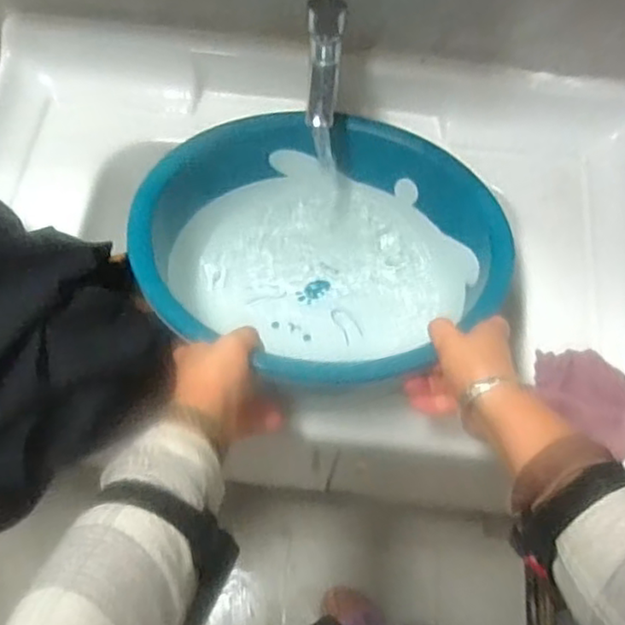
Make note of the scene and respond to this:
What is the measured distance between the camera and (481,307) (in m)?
0.663

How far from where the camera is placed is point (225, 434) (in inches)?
19.46

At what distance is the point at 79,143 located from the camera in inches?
33.55

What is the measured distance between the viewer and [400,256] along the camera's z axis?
0.805m

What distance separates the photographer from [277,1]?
0.732 metres

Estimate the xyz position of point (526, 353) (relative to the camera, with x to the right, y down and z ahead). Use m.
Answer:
(0.231, 0.044, 0.723)

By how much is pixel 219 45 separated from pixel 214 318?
0.338 m

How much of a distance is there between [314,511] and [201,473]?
0.987 meters

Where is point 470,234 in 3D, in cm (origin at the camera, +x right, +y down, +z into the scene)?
(17.2, -8.5, 72.5)

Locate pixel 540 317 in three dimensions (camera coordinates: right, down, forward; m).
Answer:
(0.254, 0.005, 0.742)

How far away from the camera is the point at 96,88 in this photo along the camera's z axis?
84.0 centimetres

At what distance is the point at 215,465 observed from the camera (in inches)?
17.36

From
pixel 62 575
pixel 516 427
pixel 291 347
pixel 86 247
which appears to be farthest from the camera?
pixel 291 347

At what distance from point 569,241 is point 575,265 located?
0.032m

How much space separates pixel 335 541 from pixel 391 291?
0.760 metres

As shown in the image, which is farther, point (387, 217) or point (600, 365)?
point (387, 217)

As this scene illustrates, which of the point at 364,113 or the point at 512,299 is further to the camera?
the point at 364,113

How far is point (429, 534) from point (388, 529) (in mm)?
81

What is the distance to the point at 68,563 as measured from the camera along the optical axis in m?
0.352

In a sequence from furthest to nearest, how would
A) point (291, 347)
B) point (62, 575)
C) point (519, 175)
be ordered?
1. point (519, 175)
2. point (291, 347)
3. point (62, 575)

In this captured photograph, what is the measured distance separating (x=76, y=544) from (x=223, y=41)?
0.629 m

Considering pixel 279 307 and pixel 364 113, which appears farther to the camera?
pixel 364 113

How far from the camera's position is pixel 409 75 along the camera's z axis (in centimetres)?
82.2
